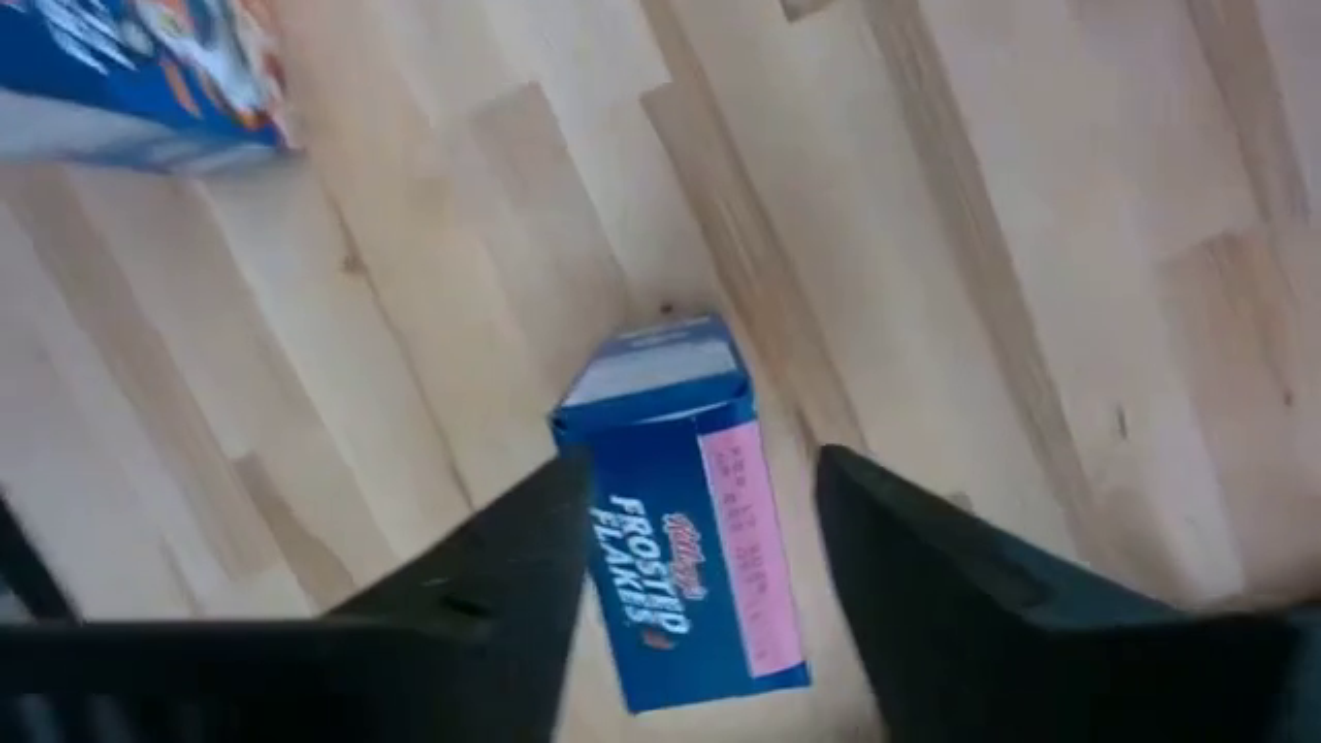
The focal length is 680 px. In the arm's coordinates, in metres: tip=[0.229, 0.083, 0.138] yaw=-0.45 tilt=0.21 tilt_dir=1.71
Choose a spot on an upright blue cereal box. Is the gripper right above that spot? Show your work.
Upright blue cereal box: at (671, 525)
Going straight down, the gripper lands at: (724, 445)
Gap right in the image: about -0.011 m
Gap up in the image: about -0.017 m
Image right, in the arm's axes = (cos(yaw), sin(yaw)) = (cos(-0.45), sin(-0.45)) = (0.900, -0.435)
Image up, in the arm's axes = (-sin(yaw), cos(yaw)) = (0.435, 0.900)
Move = gap right * image right + gap up * image up = -0.011 * (0.900, -0.435) + (-0.017) * (0.435, 0.900) = (-0.017, -0.011) m
Goal = tip + move = (0.229, 0.083) + (-0.017, -0.011) = (0.212, 0.072) m
Length of the move = sqrt((-0.017)^2 + (-0.011)^2) = 0.02025 m
Lined up (within 0.02 m)? 0.02025 >= 0.02, so no
